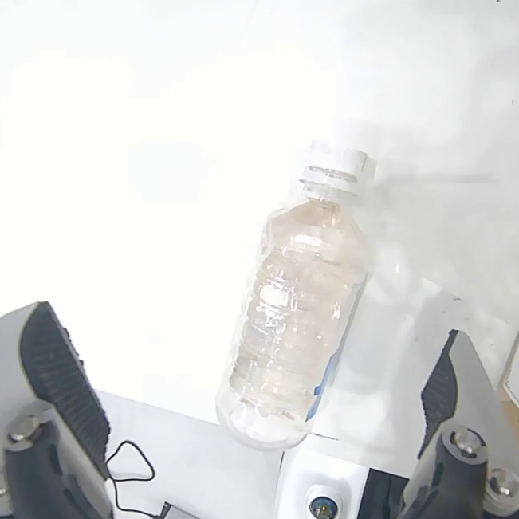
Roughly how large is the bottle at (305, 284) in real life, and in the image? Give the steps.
True span ≈ 17.6 cm
Opposite edges: (259, 449), (344, 149)
Span in the image = √((344 − 259)² + (449 − 149)²) = 312 px
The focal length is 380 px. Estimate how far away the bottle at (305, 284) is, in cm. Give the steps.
Depth = focal length × true span / span in the image = 380 × 17.6 / 312 = 21.4 cm
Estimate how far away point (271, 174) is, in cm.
23.7
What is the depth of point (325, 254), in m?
0.195
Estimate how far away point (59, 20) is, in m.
0.235
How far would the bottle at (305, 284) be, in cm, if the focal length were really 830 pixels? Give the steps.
Depth = focal length × true span / span in the image = 830 × 17.6 / 312 = 46.8 cm
